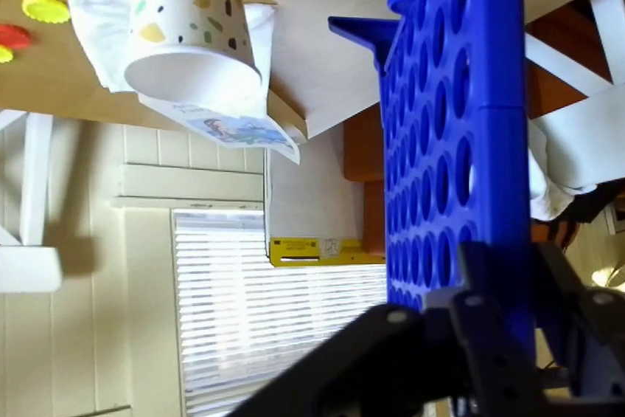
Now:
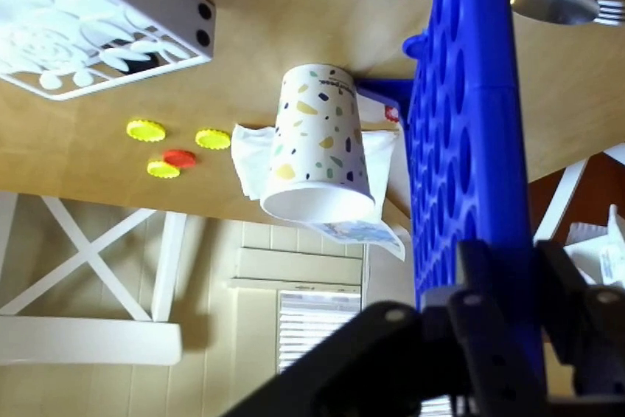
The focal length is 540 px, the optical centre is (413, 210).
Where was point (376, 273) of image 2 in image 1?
[280, 188]
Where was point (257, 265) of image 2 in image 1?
[145, 182]
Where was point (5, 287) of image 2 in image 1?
out of view
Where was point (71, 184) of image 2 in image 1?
out of view
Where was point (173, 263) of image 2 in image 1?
[41, 179]
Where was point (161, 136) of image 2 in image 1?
out of view
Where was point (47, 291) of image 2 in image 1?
out of view
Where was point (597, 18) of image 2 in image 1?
out of view
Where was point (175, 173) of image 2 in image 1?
[7, 56]
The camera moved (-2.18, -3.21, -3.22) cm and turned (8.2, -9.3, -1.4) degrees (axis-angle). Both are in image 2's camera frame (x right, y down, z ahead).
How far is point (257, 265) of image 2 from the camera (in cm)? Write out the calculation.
Same point in image 1: (145, 182)
Lens distortion: small
Without the rotation = (145, 182) rotated by (-8.2, 9.3, 1.4) degrees = (246, 254)
Shift in x = 246 − 257 = -11 px
Pixels from centre = 246 − 413 = -167 px
Depth = (focal length × move right − pixels from centre × move ahead) / shift = (540 × (-2.18) − (-167) × (-3.22)) / (-11) = (-1177.2 − 537.74) / (-11) = -1714.94 / (-11) = 155.9 cm
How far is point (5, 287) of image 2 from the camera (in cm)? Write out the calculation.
Same point in image 1: out of view, so can't triangulate
Depth ≈ 112.2 cm
